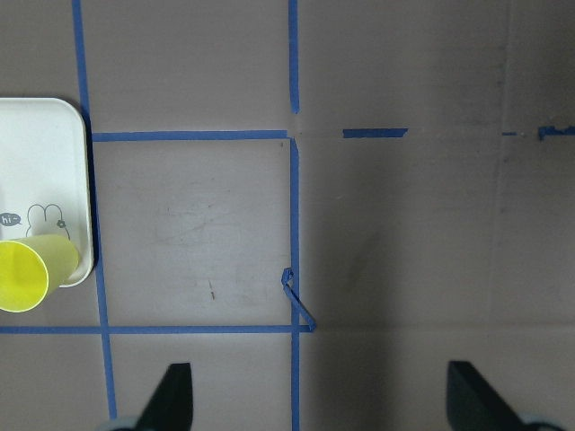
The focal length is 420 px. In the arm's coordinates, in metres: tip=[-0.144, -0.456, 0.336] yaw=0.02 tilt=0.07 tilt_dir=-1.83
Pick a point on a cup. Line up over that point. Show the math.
Cup: at (30, 273)
Where the gripper would land: (305, 217)
Error right in the image: about -0.318 m
Error up in the image: about -0.057 m
Image right, in the arm's axes = (cos(yaw), sin(yaw)) = (cos(0.02), sin(0.02)) = (1.000, 0.020)
Image up, in the arm's axes = (-sin(yaw), cos(yaw)) = (-0.020, 1.000)
Move = error right * image right + error up * image up = -0.318 * (1.000, 0.020) + (-0.057) * (-0.020, 1.000) = (-0.317, -0.063) m
Goal = tip + move = (-0.144, -0.456) + (-0.317, -0.063) = (-0.461, -0.519) m
Distance to move = sqrt((-0.317)^2 + (-0.063)^2) = 0.323 m
Already lined up (within 0.02 m)? 0.323 >= 0.02, so no
